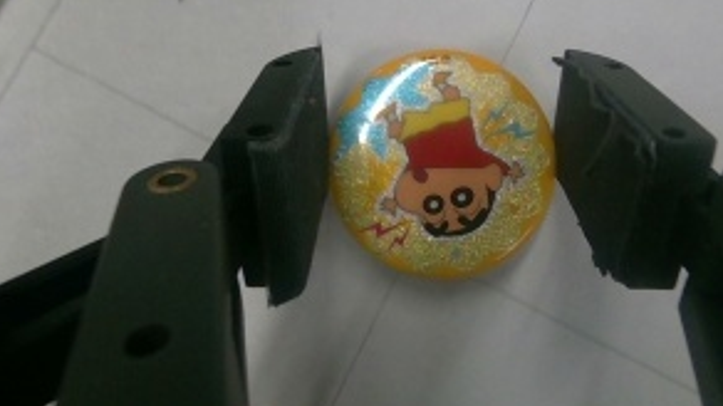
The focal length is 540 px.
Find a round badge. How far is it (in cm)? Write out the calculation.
Position in the image: (444, 154)
Opposite edges: (443, 50), (443, 276)
Size in pixels = 276 − 50 = 226 px
True size ≈ 4.0 cm
Depth = focal length × true size / size in pixels = 540 × 4.0 / 226 = 9.6 cm
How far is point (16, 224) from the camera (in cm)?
11.2
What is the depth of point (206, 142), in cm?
11.5
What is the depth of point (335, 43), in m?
0.117
